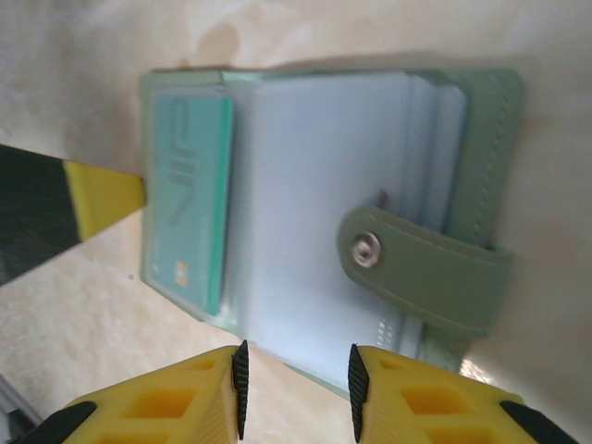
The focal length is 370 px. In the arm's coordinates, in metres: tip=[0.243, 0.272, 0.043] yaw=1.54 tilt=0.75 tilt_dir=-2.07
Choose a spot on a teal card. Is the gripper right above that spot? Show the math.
Teal card: pixel (190, 194)
Going straight down, the gripper lands at: (348, 332)
Error right in the picture: about -0.073 m
Error up in the picture: about 0.041 m
Picture right, in the arm's axes = (cos(yaw), sin(yaw)) = (cos(1.54), sin(1.54)) = (0.031, 1.000)
Picture up, in the arm's axes = (-sin(yaw), cos(yaw)) = (-1.000, 0.031)
Move = error right * picture right + error up * picture up = -0.073 * (0.031, 1.000) + 0.041 * (-1.000, 0.031) = (-0.043, -0.072) m
New position = tip + move = (0.243, 0.272) + (-0.043, -0.072) = (0.200, 0.200) m
Distance to move = sqrt((-0.043)^2 + (-0.072)^2) = 0.084 m
Lined up (within 0.02 m)? 0.084 >= 0.02, so no
